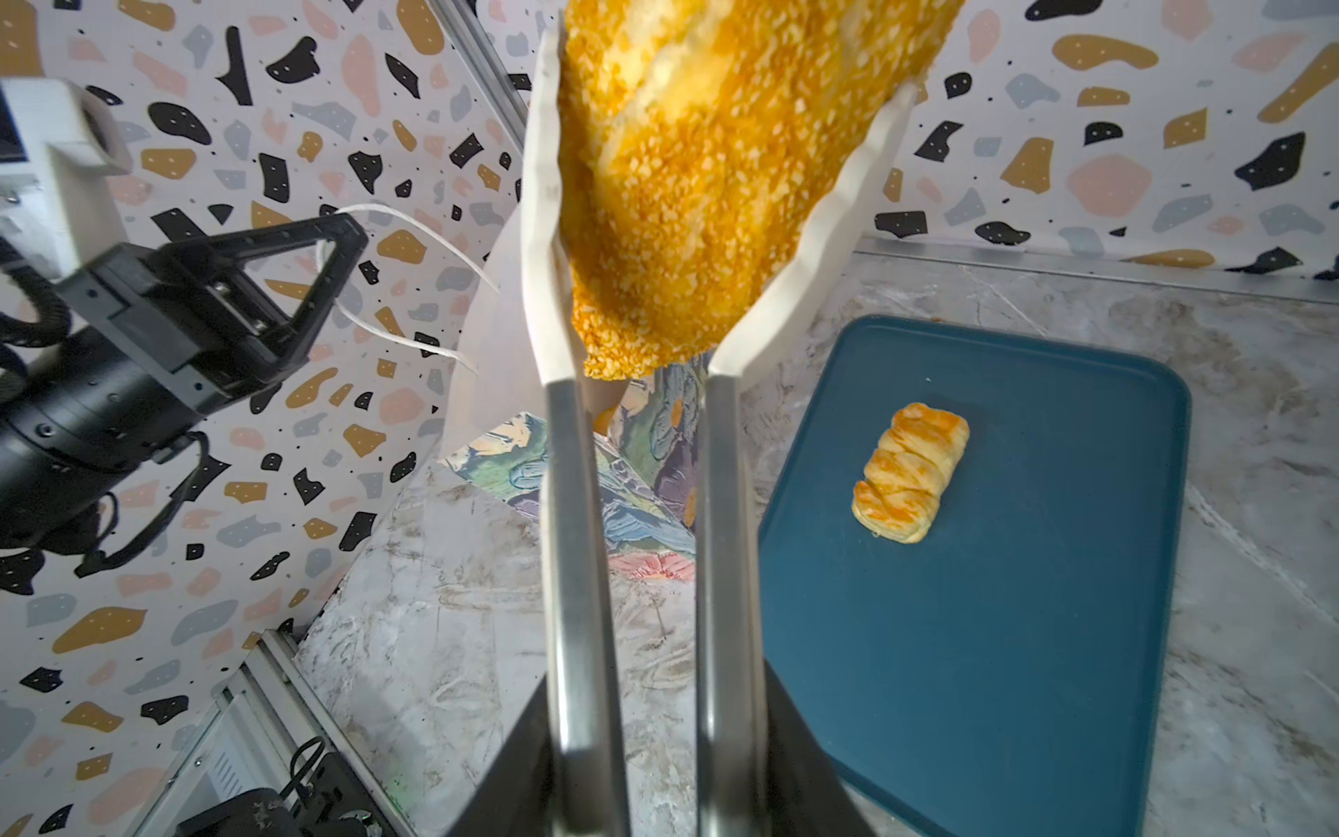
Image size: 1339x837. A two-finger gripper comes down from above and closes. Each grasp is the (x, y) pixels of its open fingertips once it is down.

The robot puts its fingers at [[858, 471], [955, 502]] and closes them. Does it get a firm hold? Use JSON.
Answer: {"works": true}

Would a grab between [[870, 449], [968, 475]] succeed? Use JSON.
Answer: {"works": true}

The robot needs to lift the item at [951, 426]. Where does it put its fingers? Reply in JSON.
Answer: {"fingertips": [[862, 458], [958, 499]]}

